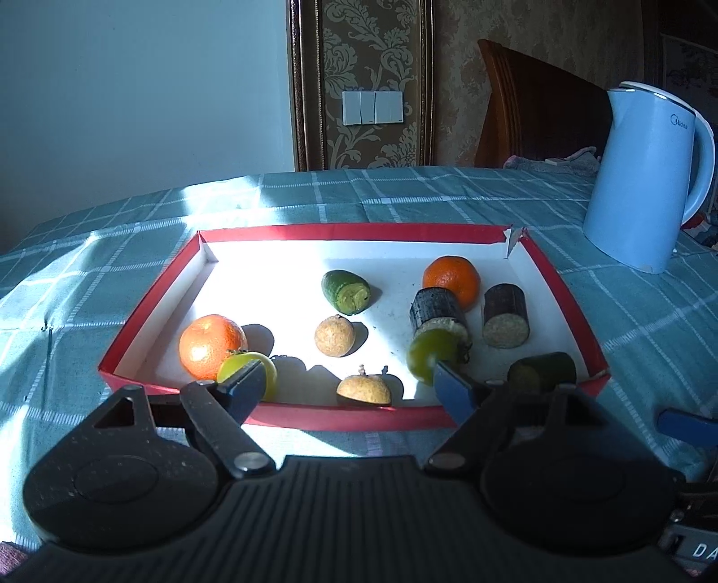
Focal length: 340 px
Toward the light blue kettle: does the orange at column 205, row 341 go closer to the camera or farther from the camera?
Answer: farther
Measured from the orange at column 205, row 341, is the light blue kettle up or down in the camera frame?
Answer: up
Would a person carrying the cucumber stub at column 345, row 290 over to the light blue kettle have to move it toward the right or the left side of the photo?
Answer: right
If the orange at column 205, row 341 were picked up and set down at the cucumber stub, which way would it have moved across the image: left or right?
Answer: right
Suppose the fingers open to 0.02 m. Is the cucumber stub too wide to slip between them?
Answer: yes
